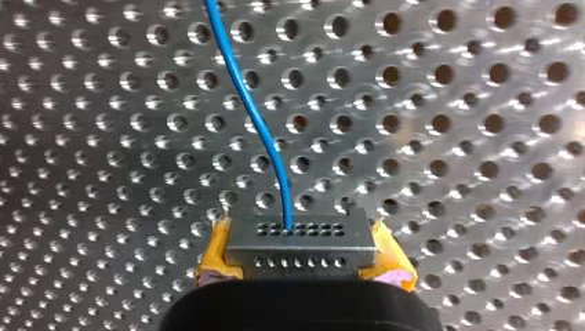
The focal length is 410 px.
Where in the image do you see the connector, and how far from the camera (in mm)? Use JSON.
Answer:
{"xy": [301, 244], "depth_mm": 114}

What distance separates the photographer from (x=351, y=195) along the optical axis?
19.6cm

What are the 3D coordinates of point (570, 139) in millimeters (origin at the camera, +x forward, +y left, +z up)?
(163, -108, 15)

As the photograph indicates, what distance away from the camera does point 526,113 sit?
0.536 feet

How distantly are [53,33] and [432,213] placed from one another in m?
0.20

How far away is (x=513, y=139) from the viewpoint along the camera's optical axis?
6.63 inches

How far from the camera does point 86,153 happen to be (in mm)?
223

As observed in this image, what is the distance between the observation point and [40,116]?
221mm

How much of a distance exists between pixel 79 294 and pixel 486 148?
0.843 ft

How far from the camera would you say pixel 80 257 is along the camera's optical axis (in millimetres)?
257

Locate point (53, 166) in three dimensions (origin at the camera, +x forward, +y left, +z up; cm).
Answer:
(23.2, 13.4, 0.6)

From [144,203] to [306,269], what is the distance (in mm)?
142

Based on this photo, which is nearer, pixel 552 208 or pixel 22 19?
pixel 552 208

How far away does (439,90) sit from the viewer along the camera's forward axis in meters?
0.17

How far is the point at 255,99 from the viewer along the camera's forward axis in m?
0.19

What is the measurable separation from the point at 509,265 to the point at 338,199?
3.29 inches

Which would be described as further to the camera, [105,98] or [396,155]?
[105,98]

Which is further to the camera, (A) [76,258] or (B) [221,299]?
(A) [76,258]
